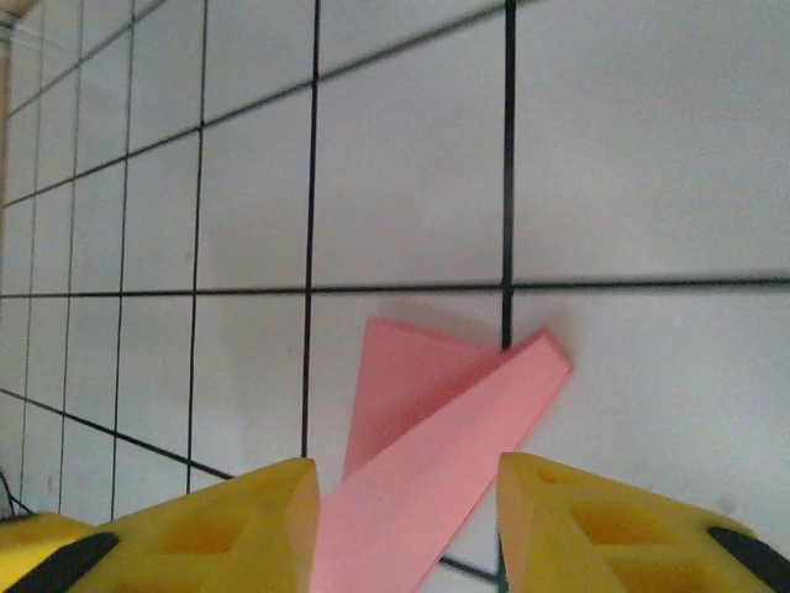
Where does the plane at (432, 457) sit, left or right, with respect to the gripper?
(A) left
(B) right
B
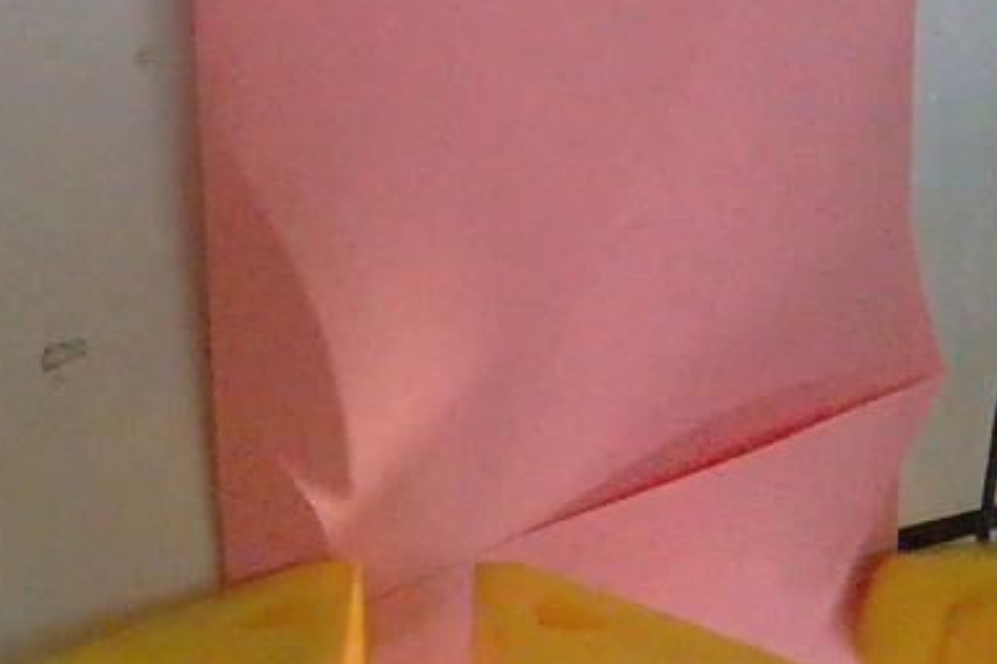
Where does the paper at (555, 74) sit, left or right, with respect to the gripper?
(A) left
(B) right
B
